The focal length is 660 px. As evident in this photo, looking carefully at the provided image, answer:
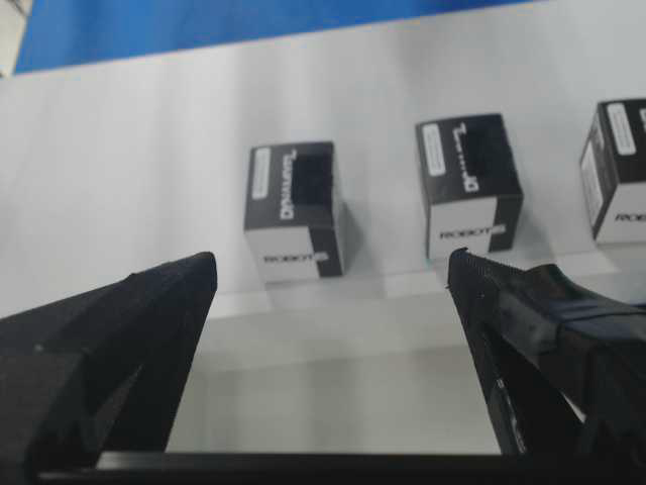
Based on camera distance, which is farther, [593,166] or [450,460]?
[593,166]

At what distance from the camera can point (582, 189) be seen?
386mm

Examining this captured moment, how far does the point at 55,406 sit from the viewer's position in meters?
0.08

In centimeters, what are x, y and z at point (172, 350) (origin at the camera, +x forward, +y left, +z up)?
(13.3, 3.0, -2.0)

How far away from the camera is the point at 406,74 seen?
0.46m

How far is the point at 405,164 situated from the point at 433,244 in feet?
0.24

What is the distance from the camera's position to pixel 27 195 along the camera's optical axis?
44.1 centimetres

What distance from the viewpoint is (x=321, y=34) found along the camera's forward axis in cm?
48.9

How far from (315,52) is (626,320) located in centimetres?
41.5

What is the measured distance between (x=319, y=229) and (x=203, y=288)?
18.7cm

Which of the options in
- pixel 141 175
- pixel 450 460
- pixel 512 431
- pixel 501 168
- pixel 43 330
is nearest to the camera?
pixel 450 460

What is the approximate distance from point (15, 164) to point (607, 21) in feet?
1.40

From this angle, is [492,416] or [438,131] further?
[438,131]

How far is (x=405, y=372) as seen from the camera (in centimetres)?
42.6

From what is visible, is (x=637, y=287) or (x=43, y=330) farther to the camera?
(x=637, y=287)

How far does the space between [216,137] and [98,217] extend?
0.09m

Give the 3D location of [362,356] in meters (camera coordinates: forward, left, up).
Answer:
(0.435, -0.029, -0.069)

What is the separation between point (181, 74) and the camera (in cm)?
48.6

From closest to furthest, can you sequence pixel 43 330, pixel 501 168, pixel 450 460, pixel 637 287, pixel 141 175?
pixel 450 460 < pixel 43 330 < pixel 501 168 < pixel 637 287 < pixel 141 175

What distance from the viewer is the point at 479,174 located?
33.5 centimetres

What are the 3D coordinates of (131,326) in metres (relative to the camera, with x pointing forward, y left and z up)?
(0.107, 0.031, -0.012)

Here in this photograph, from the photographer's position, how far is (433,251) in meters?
0.37

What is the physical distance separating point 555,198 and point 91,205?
0.953 ft
